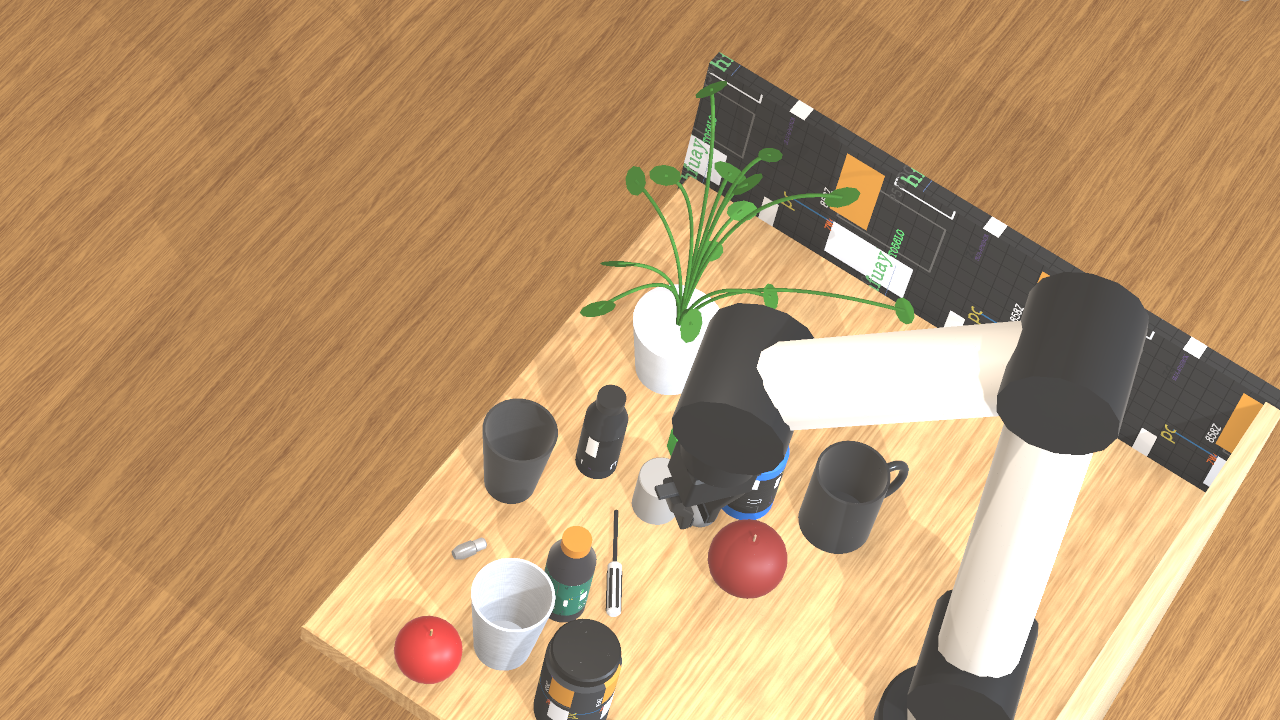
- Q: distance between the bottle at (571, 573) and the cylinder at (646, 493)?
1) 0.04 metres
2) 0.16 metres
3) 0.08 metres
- 2
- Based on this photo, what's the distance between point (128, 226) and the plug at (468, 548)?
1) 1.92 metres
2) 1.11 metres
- 2
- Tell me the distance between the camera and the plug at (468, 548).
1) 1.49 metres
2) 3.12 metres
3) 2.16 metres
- 2
